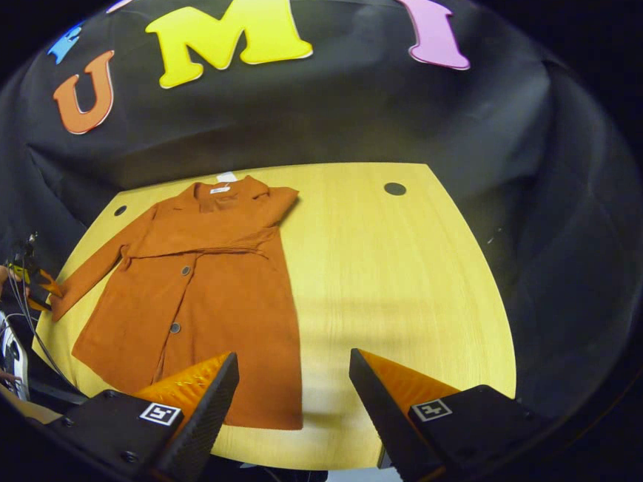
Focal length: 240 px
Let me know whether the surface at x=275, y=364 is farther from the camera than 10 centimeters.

Yep

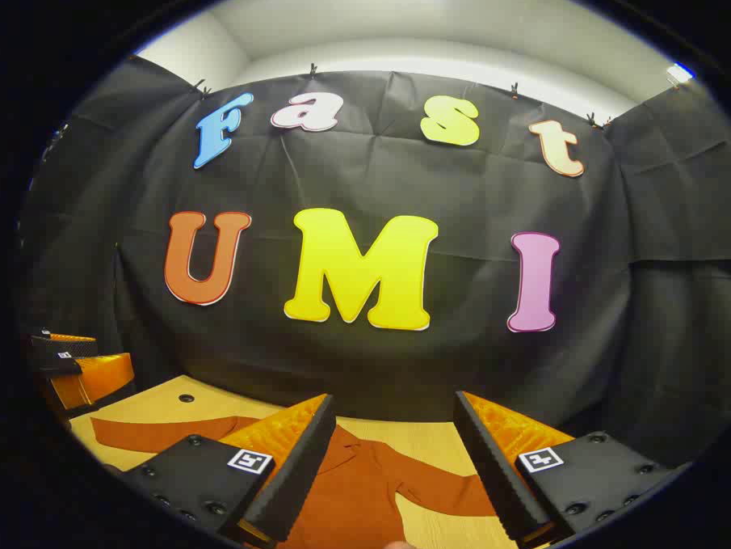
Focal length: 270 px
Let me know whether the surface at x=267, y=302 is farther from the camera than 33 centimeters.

Yep

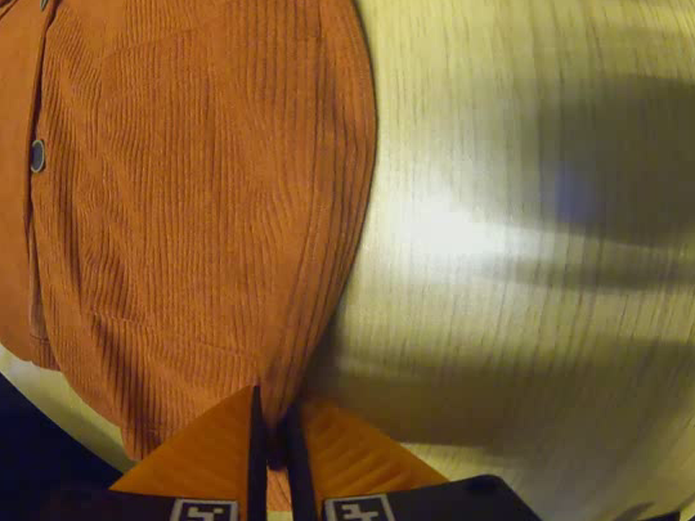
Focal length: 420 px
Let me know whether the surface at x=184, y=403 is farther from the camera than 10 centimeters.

Yep

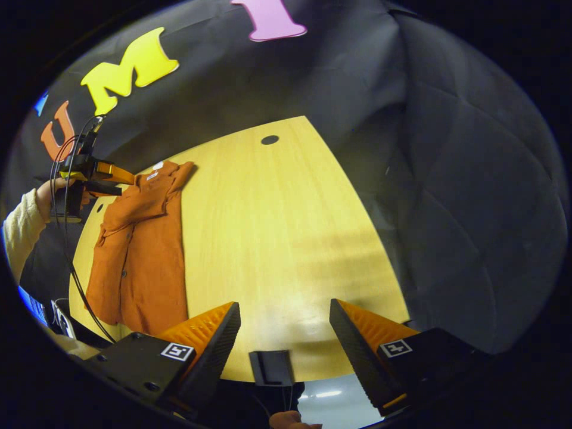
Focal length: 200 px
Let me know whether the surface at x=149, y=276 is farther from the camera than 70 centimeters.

Nope

